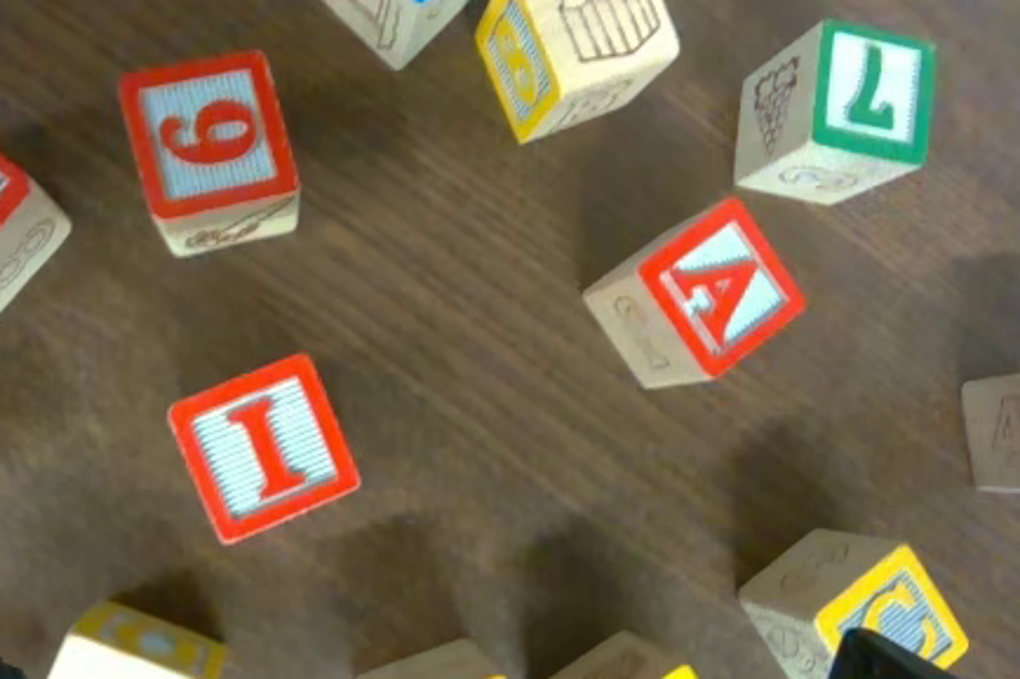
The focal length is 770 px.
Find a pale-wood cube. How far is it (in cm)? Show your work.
Position in the image: (849, 583)
Edge pixels: (780, 664), (924, 571)
Apparent span = sqrt((924 - 780)^2 + (664 - 571)^2) = 171 px
Physical span: about 4.1 cm
Distance = focal length * physical span / apparent span = 770 * 4.1 / 171 = 18.5 cm
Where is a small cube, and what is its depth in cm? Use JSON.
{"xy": [849, 81], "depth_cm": 17.4}
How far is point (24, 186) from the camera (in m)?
0.146
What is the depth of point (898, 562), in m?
0.172
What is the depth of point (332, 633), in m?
0.182
